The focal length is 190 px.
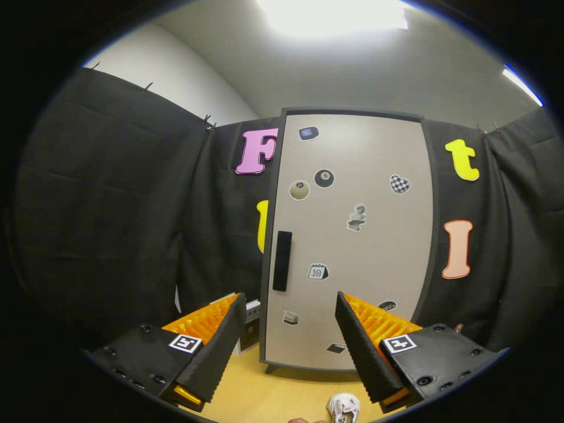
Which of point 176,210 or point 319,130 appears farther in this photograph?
point 176,210

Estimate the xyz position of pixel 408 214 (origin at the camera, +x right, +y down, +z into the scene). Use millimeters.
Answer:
(256, 4, 334)

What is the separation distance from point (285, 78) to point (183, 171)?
1.588 m

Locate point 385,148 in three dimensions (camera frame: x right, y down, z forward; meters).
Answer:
(0.226, -0.164, 0.362)

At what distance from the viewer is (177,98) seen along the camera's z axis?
1.169m

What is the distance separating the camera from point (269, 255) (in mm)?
400

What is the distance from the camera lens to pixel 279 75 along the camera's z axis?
156.9 cm

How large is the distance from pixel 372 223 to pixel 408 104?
2.239m

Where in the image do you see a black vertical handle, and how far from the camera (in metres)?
(282, 261), 0.385 metres

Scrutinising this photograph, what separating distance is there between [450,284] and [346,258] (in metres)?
0.761

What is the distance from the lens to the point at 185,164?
1106mm

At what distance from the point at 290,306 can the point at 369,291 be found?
177 mm

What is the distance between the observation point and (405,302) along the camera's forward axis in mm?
308

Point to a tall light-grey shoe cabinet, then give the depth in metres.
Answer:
(353,234), 0.363 metres

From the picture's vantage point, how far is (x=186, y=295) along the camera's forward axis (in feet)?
3.342

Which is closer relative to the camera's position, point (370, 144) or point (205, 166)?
point (370, 144)

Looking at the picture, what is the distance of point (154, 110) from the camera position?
0.856 meters

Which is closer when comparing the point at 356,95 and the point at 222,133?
the point at 222,133

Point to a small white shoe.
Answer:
[343, 408]

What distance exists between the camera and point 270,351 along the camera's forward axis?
38.9 centimetres
